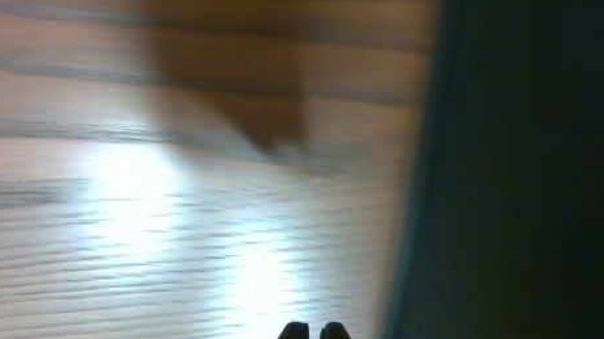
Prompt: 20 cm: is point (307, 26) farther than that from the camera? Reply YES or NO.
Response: NO.

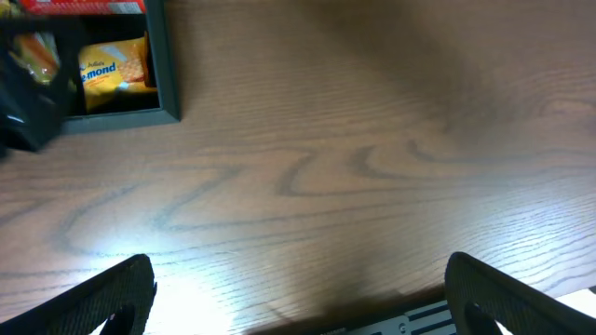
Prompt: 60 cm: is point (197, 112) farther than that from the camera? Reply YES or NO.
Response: NO.

